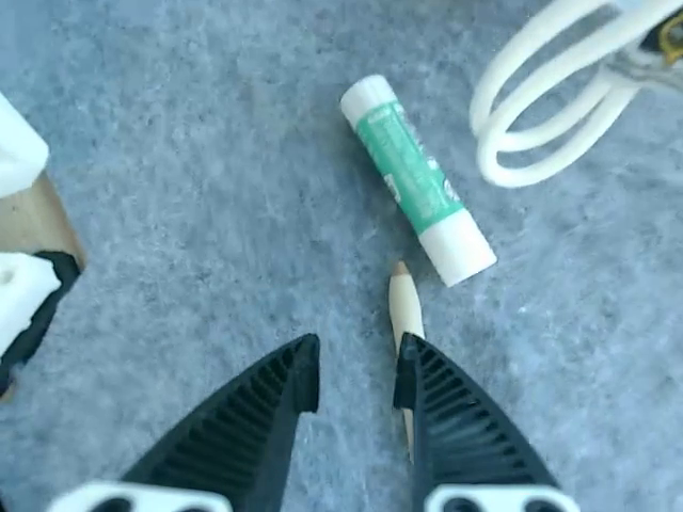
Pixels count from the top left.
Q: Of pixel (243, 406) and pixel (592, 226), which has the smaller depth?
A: pixel (243, 406)
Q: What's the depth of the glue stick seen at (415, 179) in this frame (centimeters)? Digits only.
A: 16.6
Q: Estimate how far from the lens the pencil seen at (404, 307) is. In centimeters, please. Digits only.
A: 16.7
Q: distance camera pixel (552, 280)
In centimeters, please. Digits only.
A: 18.0
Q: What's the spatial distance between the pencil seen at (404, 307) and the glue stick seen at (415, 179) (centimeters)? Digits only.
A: 4.5
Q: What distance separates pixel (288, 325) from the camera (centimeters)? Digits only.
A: 16.8
